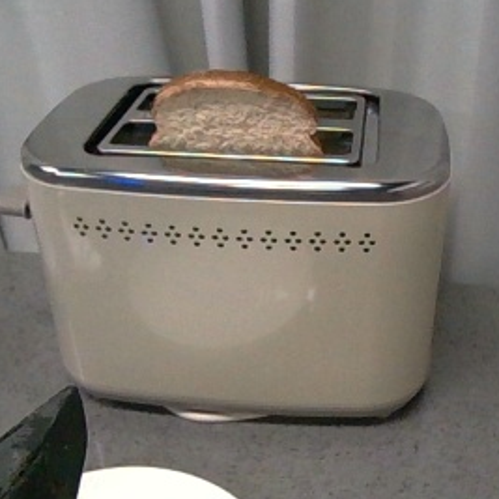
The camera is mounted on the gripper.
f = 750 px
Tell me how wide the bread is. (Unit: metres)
0.046

